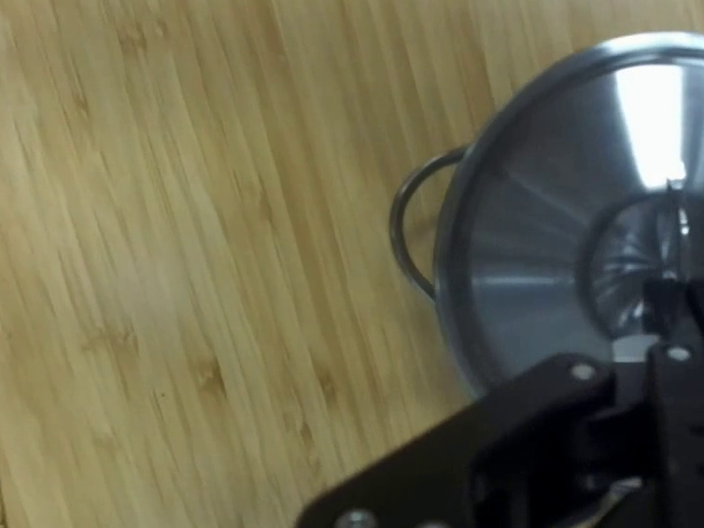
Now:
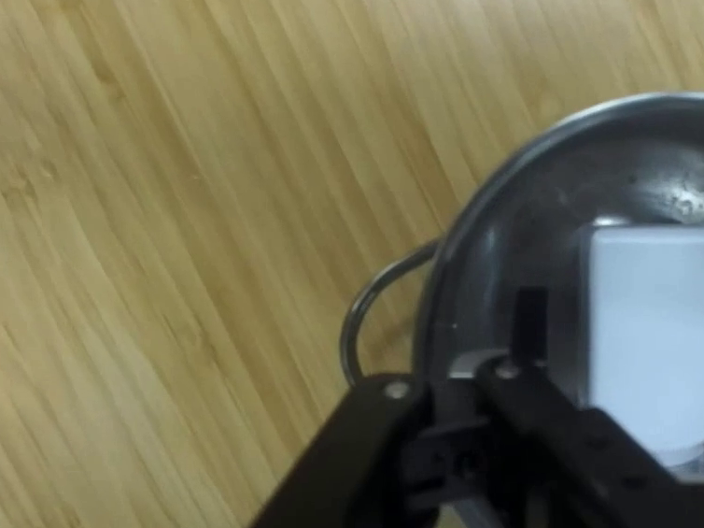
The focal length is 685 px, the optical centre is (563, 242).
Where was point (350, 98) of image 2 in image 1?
[425, 16]
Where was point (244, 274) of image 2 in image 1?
[306, 149]
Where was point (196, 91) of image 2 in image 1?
out of view
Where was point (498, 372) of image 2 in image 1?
on the gripper
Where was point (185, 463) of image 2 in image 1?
[228, 298]
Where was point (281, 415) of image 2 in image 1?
[314, 272]
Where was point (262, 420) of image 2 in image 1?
[299, 276]
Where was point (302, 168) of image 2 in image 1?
[373, 68]
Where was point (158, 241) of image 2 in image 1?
[240, 106]
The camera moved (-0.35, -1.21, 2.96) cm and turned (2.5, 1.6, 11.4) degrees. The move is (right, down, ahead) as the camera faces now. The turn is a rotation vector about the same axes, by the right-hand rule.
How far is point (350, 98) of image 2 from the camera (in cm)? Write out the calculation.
Match in image 1: (425, 16)
Lens distortion: small
With the camera's turn undone = (425, 16) rotated by (-2.5, -1.6, -11.4) degrees = (368, 80)
Disparity in x = 368 - 350 = 18 px
Pixels from centre = 368 - 563 = -195 px
Depth = (focal length * move right - pixels from centre * move ahead) / disparity = (685 * (-0.35) - (-195) * 2.96) / 18 = (-239.75 - (-577.2)) / 18 = 337.45 / 18 = 18.7 cm
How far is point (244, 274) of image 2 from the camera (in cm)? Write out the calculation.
Match in image 1: (306, 149)
Lens distortion: small
With the camera's turn undone = (306, 149) rotated by (-2.5, -1.6, -11.4) degrees = (274, 233)
Disparity in y = 233 - 274 = -41 px
Pixels from centre = 233 - 242 = -9 px
Depth = (focal length * move down - pixels from centre * move ahead) / disparity = (685 * (-1.21) - (-9) * 2.96) / (-41) = (-828.85 - (-26.64)) / (-41) = -802.21 / (-41) = 19.6 cm
